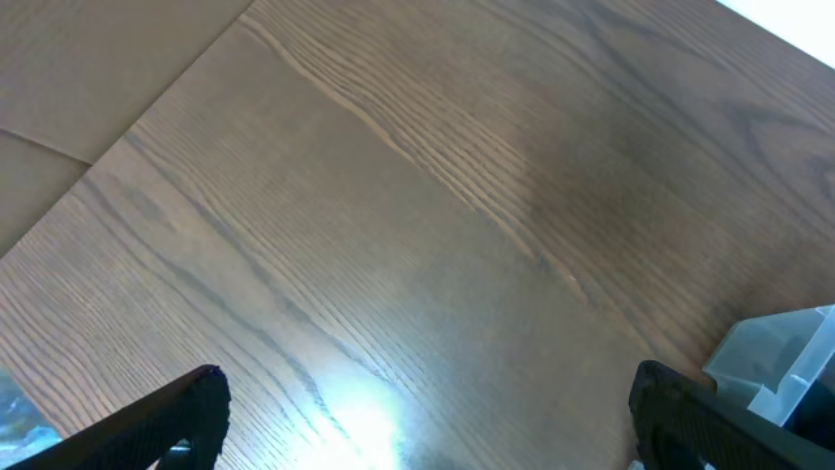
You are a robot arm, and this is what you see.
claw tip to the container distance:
30.8 cm
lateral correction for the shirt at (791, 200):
Can't see any shirt
